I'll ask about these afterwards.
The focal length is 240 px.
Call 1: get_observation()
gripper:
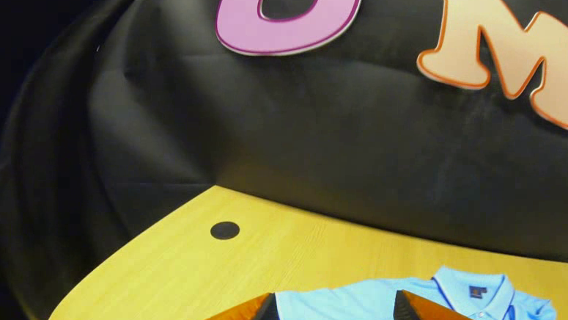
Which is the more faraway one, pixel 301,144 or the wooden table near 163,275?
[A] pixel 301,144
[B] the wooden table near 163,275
A
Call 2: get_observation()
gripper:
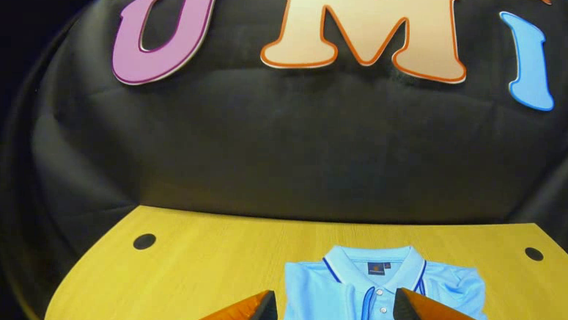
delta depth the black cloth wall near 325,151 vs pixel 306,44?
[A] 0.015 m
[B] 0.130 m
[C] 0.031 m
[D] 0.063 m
D
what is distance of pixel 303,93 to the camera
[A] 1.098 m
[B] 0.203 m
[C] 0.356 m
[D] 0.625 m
C
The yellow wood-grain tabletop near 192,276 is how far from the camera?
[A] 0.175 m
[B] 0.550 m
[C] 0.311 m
C
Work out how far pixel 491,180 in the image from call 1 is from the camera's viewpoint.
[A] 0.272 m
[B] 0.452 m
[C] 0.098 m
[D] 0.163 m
A
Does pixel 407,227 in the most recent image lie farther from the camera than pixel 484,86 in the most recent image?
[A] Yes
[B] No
A
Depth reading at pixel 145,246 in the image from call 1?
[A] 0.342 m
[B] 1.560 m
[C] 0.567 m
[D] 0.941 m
A
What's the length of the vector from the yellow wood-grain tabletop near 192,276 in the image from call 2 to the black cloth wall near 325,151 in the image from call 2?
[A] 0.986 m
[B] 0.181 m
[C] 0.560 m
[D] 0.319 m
D
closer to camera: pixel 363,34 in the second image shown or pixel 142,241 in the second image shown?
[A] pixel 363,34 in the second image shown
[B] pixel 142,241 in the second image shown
A
